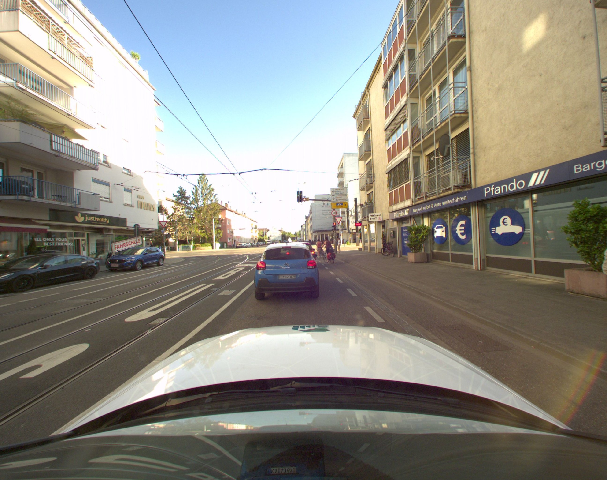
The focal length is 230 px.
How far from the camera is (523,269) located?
672 centimetres

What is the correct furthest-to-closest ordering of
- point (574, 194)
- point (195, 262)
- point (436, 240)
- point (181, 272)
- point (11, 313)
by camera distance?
point (195, 262) → point (181, 272) → point (436, 240) → point (574, 194) → point (11, 313)

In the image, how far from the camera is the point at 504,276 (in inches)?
264

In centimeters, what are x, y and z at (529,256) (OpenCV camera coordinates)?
(643, 50, 659)

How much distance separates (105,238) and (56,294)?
14933 mm

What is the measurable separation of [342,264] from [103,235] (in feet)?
67.6

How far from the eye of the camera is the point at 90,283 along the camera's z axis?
10.4 metres

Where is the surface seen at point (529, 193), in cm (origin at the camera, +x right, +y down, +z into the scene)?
(701, -143, 719)

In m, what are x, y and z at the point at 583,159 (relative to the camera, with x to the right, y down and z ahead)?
(5.78, -1.63, 4.77)

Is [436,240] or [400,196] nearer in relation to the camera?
[436,240]

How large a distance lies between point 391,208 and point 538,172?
850 centimetres

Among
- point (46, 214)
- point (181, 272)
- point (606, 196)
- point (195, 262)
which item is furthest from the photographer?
point (195, 262)

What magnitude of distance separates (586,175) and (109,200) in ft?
84.0

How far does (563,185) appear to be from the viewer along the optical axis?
6.20 metres

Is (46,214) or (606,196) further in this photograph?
(46,214)

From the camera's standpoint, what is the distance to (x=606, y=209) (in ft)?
14.3

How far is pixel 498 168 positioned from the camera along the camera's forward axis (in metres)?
7.36

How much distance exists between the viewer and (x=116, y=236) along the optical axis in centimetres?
2057

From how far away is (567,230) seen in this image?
467cm

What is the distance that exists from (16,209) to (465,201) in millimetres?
21541

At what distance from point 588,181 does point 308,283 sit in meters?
7.58

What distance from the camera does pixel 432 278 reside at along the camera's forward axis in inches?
288
